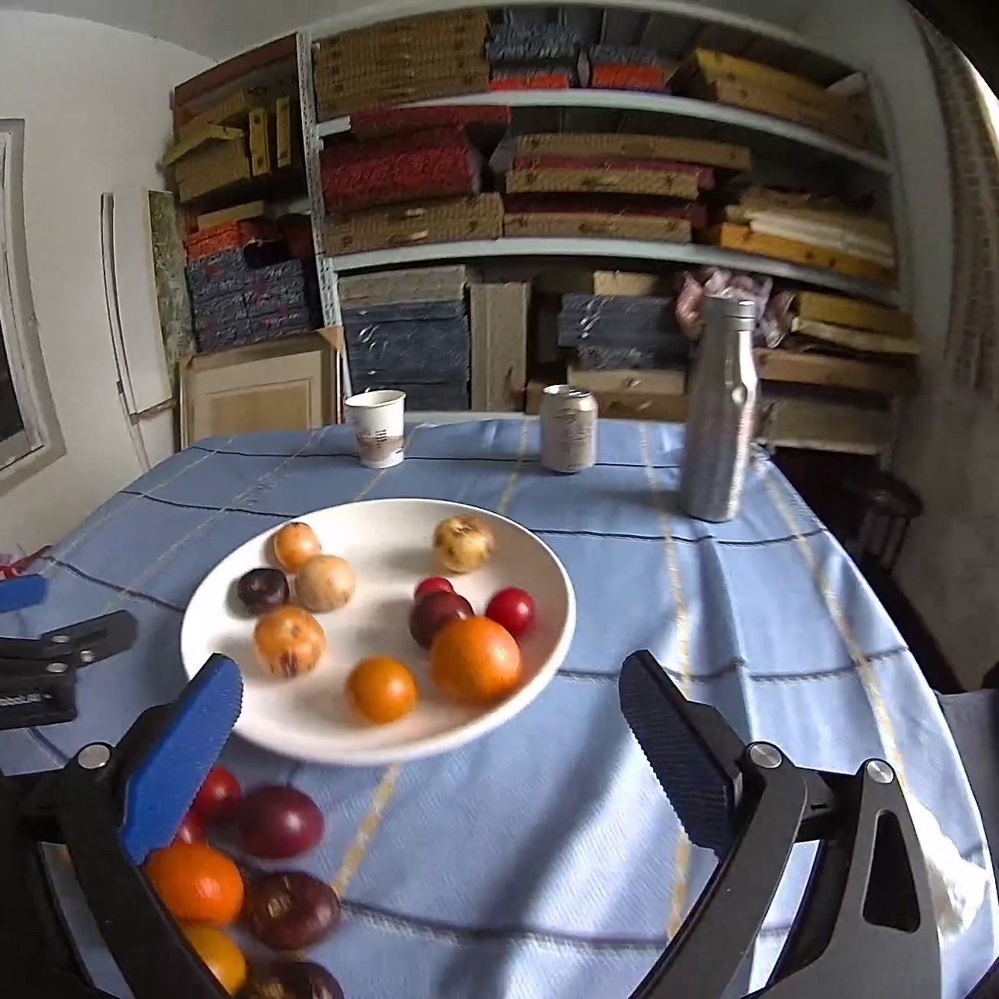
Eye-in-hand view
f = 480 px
In relation to the silver bottle, is the paper cup right or left in the image?
left
Toward the silver bottle: does the paper cup go closer to the camera or farther from the camera?
closer
Given a maximum jaw aperture of 10 cm, is the paper cup too wide to be grasped between the jaws?
no
